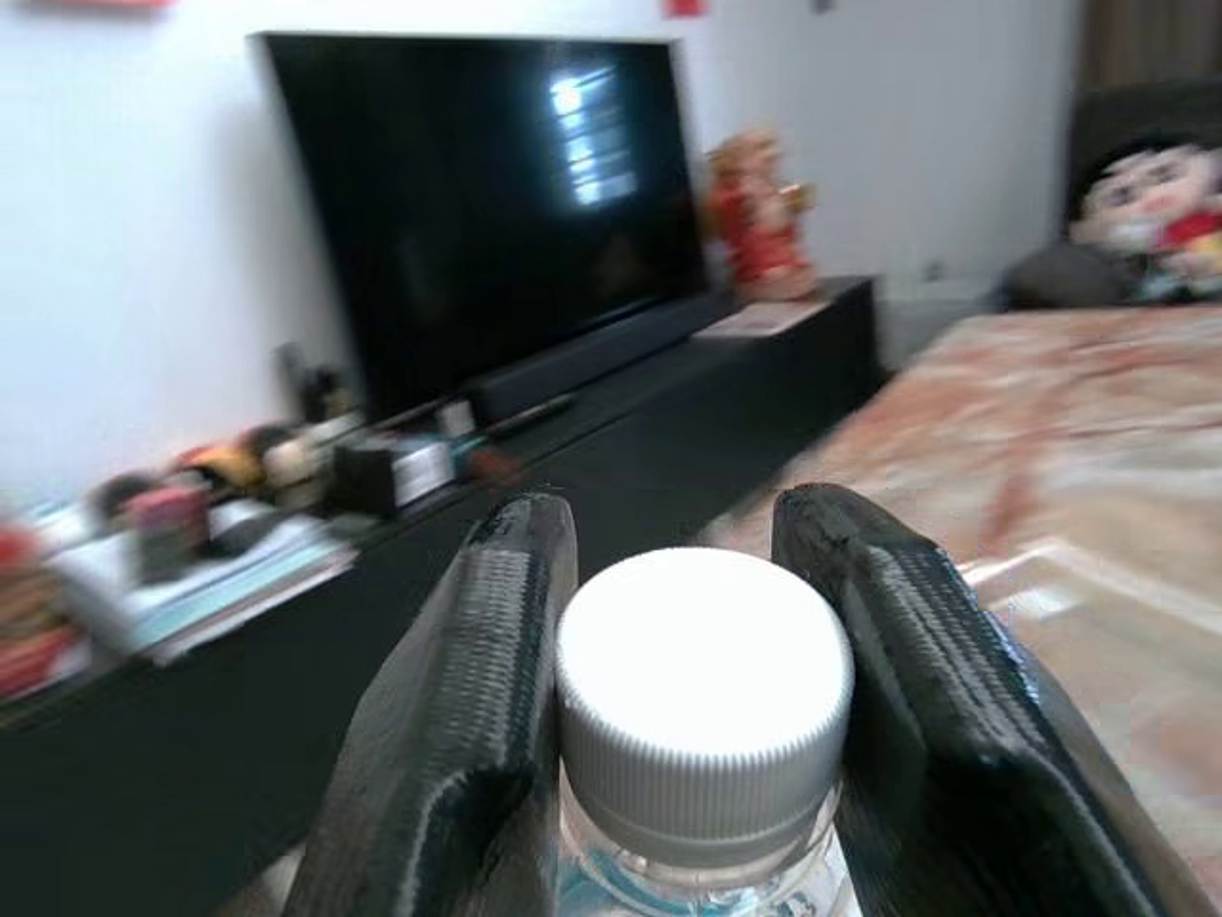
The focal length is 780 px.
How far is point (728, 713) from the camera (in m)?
0.065
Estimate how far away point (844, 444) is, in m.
0.583
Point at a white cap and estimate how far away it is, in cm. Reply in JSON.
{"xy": [707, 663], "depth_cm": 7.0}
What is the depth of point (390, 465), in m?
0.979
